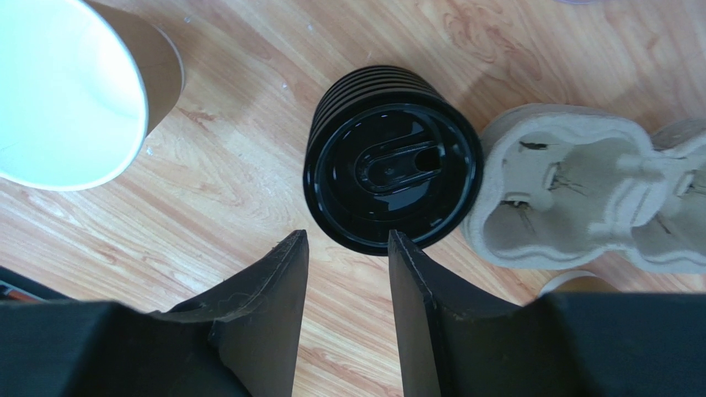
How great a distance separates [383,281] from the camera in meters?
0.317

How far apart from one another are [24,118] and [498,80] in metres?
0.278

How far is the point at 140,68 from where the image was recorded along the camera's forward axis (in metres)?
0.150

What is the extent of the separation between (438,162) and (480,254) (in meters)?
0.080

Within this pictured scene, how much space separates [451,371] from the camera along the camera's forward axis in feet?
0.199

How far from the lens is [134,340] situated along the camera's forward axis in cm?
3.7

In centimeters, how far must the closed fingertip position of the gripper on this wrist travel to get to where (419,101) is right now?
7.2

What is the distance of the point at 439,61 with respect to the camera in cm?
23.8

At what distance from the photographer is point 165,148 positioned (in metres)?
0.250

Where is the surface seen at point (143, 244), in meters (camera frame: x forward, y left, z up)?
(0.284, 0.165, -0.038)

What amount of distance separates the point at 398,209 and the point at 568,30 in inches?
6.68

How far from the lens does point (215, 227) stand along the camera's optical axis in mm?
281

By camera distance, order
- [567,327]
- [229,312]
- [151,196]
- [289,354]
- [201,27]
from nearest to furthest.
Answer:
[567,327] → [229,312] → [289,354] → [201,27] → [151,196]

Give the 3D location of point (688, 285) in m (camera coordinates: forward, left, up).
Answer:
(0.346, -0.333, -0.086)

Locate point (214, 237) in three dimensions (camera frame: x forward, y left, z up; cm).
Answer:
(28.5, 10.7, -3.3)

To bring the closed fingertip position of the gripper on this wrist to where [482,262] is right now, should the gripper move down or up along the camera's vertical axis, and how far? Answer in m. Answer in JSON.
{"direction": "down", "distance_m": 0.041}

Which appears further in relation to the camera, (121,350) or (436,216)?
(436,216)

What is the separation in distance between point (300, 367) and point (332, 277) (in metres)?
0.119

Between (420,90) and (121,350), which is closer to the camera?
(121,350)

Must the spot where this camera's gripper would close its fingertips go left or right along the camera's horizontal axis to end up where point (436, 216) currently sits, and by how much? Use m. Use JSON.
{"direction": "right", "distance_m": 0.049}

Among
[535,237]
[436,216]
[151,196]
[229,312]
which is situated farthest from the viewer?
[151,196]

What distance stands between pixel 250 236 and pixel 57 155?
0.465ft

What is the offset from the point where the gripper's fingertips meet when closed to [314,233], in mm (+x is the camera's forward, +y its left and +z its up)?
(141, 27, -12)

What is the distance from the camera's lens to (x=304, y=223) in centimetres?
28.5

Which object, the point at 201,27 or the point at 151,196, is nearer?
the point at 201,27

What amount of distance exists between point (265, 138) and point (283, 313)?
0.177 m

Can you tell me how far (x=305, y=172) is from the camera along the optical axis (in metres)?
0.177
